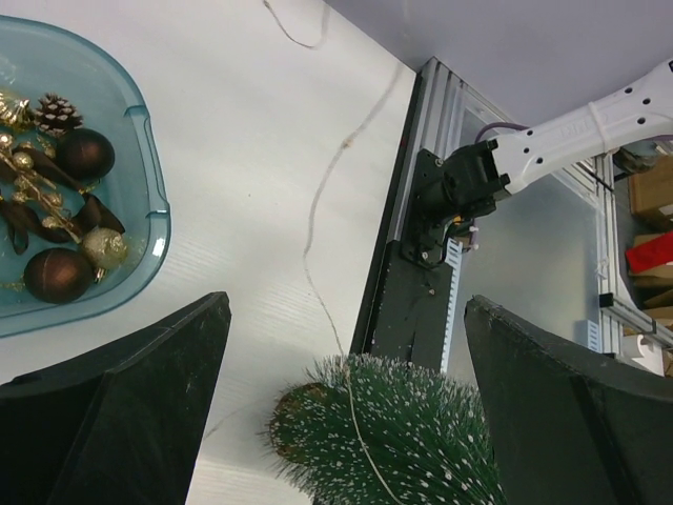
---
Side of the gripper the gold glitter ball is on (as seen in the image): left
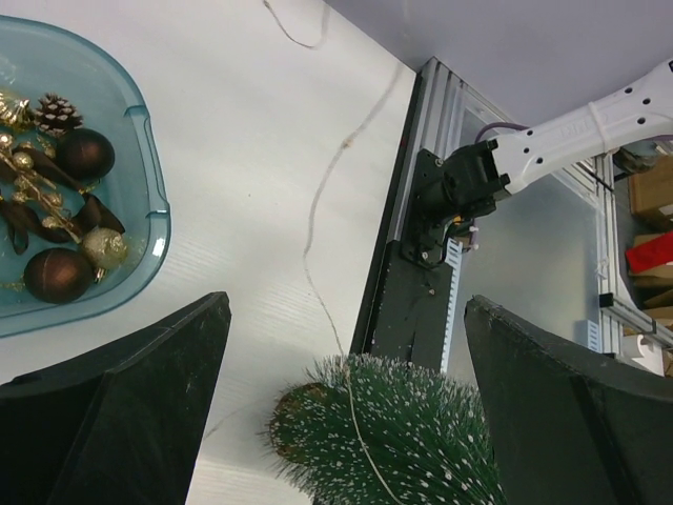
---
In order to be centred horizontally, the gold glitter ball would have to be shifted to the right.
